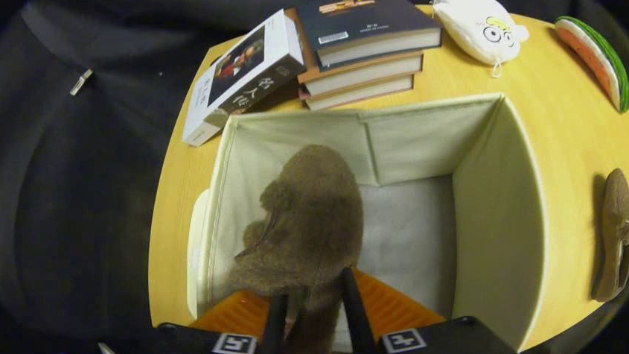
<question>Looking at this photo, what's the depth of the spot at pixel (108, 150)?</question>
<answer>~56.5 centimeters.</answer>
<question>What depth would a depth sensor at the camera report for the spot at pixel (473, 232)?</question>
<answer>~18.3 centimeters.</answer>
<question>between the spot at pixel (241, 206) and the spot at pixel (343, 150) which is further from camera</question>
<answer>The spot at pixel (343, 150).</answer>
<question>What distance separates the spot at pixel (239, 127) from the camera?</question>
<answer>~17.8 centimeters.</answer>
